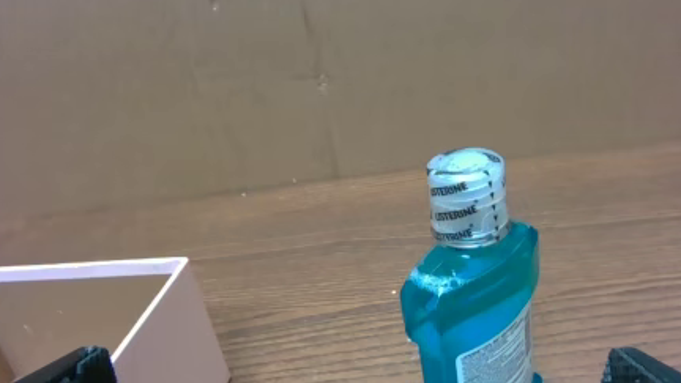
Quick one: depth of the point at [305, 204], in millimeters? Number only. 598
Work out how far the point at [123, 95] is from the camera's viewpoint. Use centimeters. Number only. 62
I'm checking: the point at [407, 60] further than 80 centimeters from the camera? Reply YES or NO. NO.
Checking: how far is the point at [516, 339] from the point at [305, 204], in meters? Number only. 0.39
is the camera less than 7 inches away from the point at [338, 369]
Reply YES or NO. NO.
